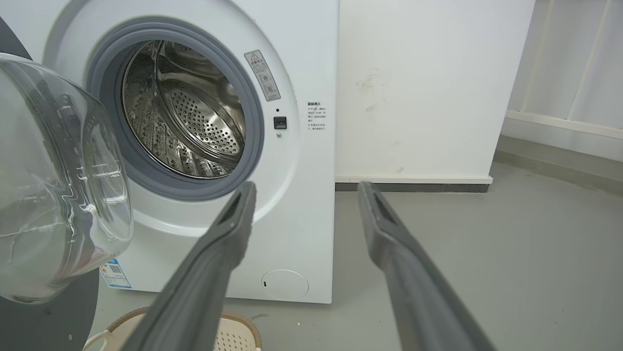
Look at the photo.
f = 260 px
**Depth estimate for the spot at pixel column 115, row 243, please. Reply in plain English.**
29.5 cm, roughly.

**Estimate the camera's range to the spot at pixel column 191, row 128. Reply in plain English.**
It's roughly 88.1 cm from the lens.

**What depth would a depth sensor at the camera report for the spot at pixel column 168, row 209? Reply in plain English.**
About 56.7 cm from the camera.

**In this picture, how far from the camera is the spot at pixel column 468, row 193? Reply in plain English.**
Approximately 115.5 cm.

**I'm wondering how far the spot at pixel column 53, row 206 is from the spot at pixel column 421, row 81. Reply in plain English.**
~104.4 cm

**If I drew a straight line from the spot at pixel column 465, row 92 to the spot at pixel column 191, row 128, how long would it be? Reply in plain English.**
Around 99.4 cm, point to point.

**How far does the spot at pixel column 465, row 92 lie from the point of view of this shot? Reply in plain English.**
That's 97.5 cm.

